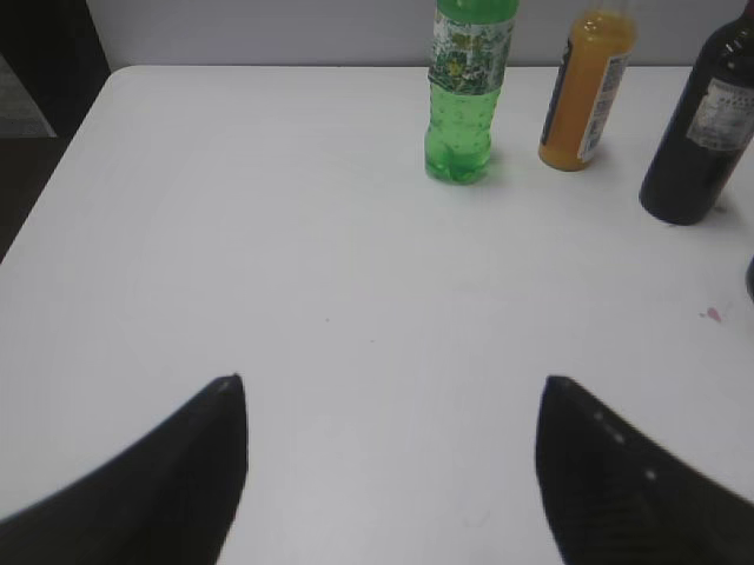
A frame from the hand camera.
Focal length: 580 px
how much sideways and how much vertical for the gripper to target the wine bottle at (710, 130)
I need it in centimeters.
right by 23.7, then up by 1.6
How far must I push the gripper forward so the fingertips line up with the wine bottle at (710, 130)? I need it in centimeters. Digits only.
33.3
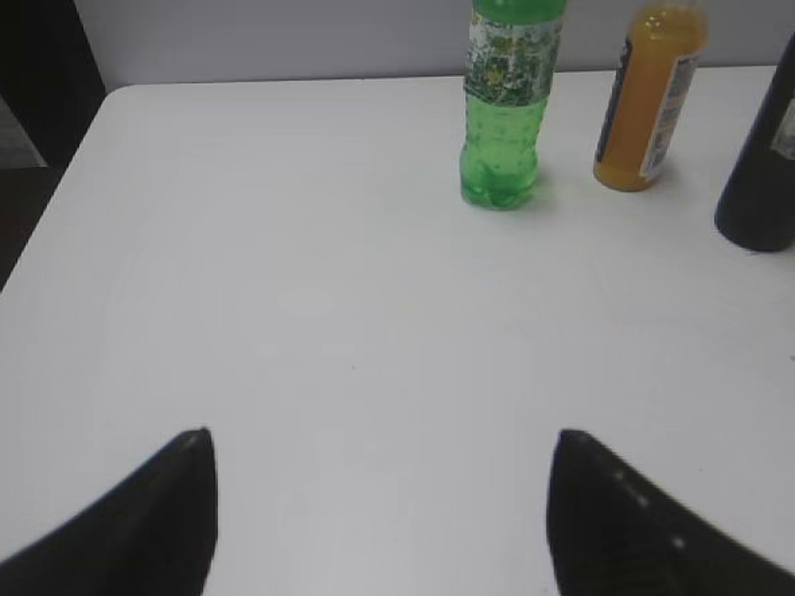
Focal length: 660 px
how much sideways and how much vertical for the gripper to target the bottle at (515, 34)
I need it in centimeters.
right by 9.1, then up by 8.5
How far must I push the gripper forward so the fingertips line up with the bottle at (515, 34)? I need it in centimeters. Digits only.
36.2
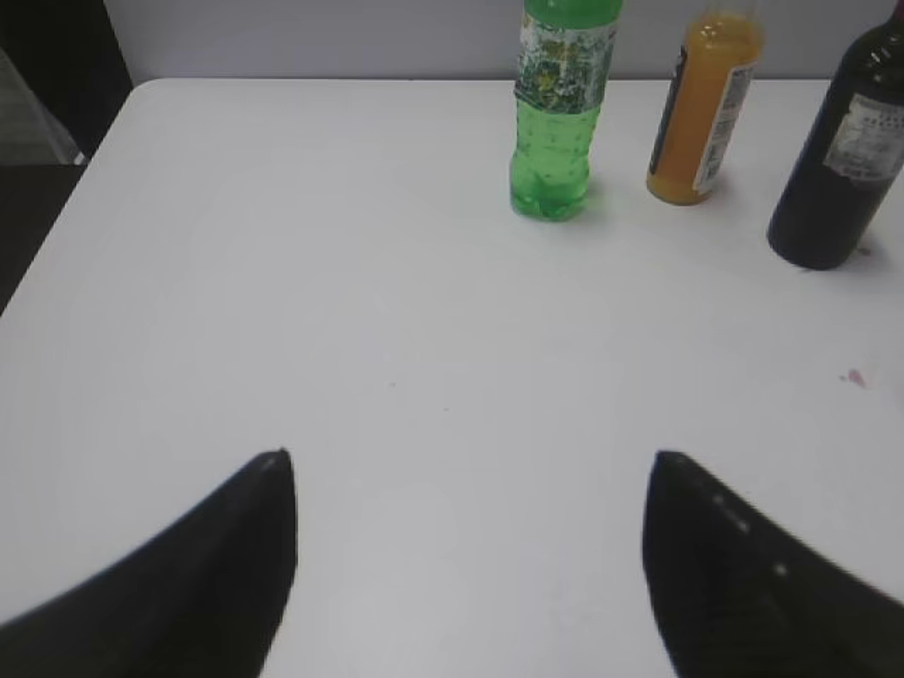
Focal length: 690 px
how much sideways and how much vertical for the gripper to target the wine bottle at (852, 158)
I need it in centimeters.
right by 23.7, then up by 1.5
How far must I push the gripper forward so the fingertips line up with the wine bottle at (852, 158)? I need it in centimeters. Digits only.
33.3
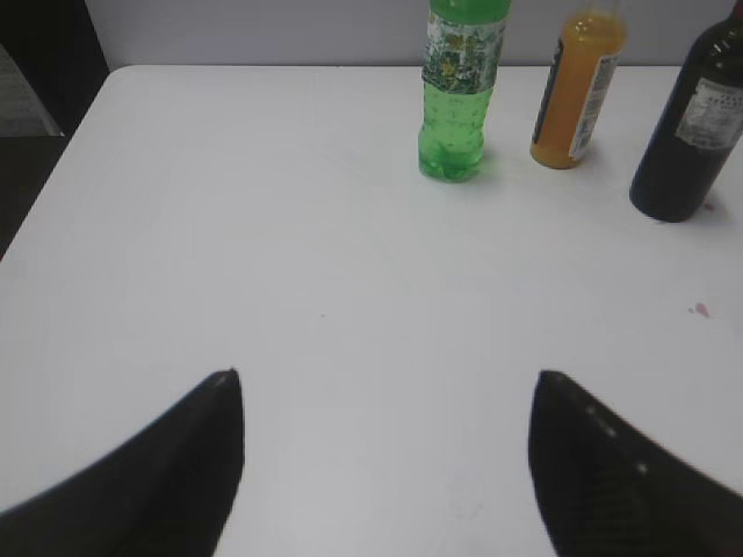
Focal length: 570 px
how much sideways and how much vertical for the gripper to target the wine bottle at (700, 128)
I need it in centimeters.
right by 23.7, then up by 1.6
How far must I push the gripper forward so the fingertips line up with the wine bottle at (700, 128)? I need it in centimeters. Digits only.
33.3
